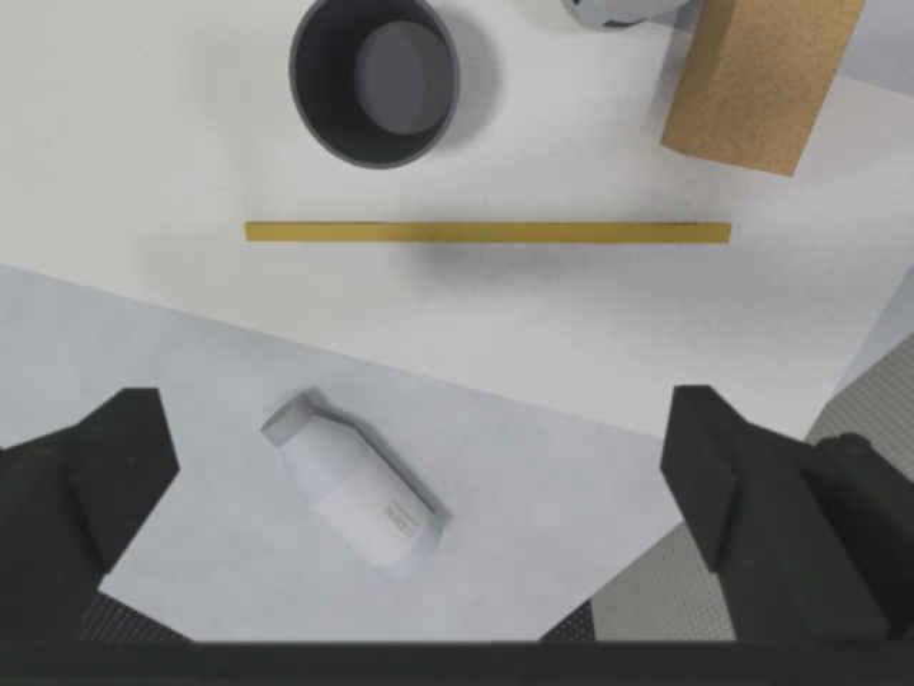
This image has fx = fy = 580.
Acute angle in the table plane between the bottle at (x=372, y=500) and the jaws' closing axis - 53 degrees
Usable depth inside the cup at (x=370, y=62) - 6.8 centimetres
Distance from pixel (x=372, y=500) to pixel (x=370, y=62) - 23.9 centimetres
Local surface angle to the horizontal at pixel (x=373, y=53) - 0 degrees
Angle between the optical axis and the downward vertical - 25 degrees
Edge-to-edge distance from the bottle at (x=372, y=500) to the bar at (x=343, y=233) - 9.2 centimetres
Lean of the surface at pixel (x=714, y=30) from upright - 0 degrees
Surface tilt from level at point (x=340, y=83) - 85 degrees
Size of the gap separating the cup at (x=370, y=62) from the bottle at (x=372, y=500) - 15.6 centimetres
